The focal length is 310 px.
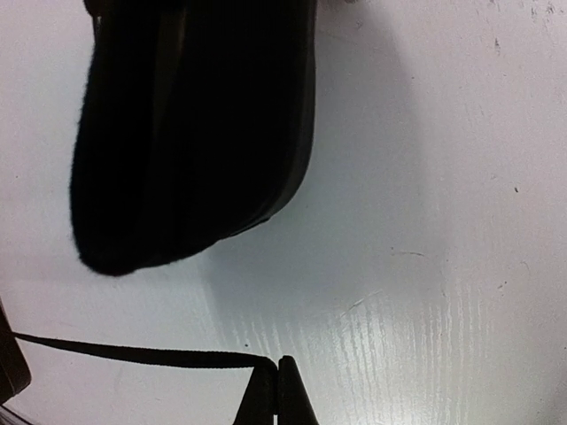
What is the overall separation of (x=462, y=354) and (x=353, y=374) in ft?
0.17

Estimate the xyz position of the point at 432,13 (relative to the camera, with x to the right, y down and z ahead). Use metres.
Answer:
(0.062, -0.080, 0.093)

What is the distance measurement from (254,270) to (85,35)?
6.36 inches

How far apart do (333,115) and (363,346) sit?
9.8 cm

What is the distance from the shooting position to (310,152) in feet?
0.37

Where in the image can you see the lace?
[132, 355]

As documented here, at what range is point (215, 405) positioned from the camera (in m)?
0.15

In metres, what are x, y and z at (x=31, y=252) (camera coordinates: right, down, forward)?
(-0.175, 0.028, 0.168)

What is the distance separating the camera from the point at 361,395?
12.6 centimetres

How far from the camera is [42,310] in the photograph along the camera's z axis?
176mm

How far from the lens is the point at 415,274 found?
112 millimetres

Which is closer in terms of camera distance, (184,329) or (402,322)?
(402,322)

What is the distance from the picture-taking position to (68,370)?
18.2cm

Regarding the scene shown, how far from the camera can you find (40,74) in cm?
14.4

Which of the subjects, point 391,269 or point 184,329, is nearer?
point 391,269

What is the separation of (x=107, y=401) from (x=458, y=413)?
233 mm

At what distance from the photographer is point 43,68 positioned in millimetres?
142

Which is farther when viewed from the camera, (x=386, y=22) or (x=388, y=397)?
(x=388, y=397)
